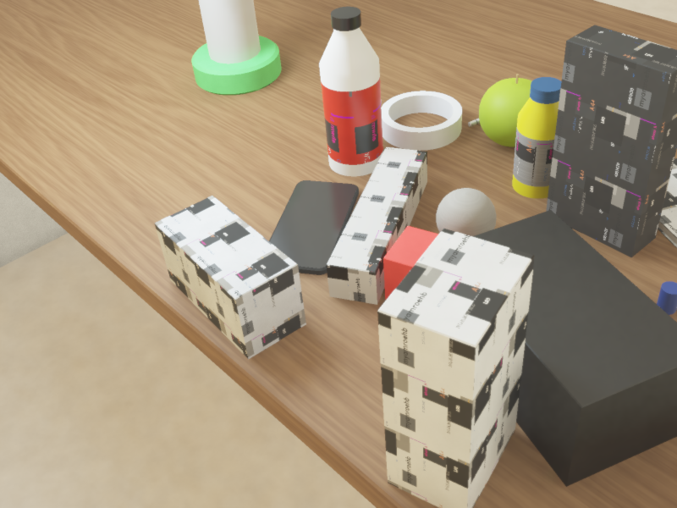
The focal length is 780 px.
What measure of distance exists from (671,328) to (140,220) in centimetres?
53.4

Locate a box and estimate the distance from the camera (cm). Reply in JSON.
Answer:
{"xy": [614, 137], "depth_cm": 67.2}

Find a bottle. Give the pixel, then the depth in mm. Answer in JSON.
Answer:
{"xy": [351, 96], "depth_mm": 798}

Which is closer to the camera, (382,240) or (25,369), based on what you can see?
(382,240)

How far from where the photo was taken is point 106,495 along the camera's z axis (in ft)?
4.988

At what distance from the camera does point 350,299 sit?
2.318 feet

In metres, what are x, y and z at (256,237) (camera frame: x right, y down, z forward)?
(-0.071, -0.014, 0.674)

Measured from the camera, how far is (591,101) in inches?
26.50

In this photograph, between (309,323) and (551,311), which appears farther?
(309,323)

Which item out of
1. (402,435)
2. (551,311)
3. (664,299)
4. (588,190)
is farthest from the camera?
(588,190)

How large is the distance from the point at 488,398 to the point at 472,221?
263 millimetres

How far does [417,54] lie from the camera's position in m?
1.078

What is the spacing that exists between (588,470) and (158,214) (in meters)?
0.505

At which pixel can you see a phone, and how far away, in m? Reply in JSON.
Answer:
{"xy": [314, 223], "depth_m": 0.788}

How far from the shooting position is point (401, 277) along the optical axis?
67.7cm

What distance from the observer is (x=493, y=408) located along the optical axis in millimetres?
502

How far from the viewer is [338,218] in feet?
2.592

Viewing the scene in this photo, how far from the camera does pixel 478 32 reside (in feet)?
3.666

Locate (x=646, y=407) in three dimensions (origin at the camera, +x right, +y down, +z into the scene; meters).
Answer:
(0.207, 0.103, 0.524)

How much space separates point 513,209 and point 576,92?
0.496ft
